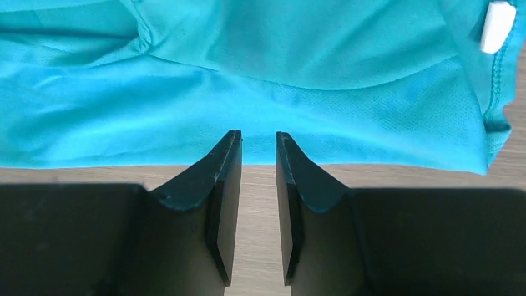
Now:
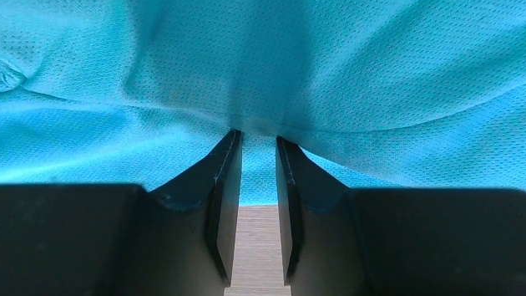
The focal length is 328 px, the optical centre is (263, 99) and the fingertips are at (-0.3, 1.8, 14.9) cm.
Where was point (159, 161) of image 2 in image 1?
[215, 117]
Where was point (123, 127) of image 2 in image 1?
[198, 86]
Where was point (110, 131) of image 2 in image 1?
[188, 90]
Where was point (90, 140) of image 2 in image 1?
[173, 97]
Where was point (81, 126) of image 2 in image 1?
[171, 86]
